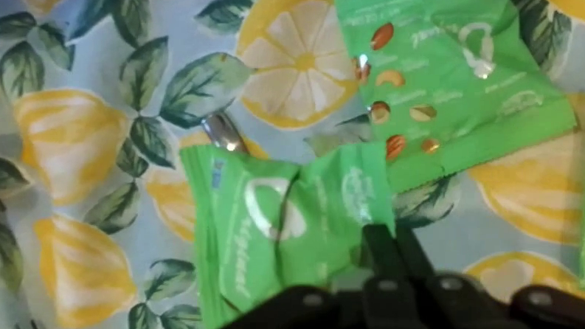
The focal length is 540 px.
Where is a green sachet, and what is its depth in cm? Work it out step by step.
Position in the image: (459, 96)
Endpoints: (361, 93), (521, 42)
Apparent size = √((521 − 361)² + (93 − 42)²) = 168 px
Physical size ≈ 7.5 cm
Distance = focal length × physical size ÷ apparent size = 540 × 7.5 ÷ 168 = 24.1 cm
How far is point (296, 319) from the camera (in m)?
0.112
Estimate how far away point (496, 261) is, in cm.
25.9
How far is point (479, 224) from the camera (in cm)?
26.1
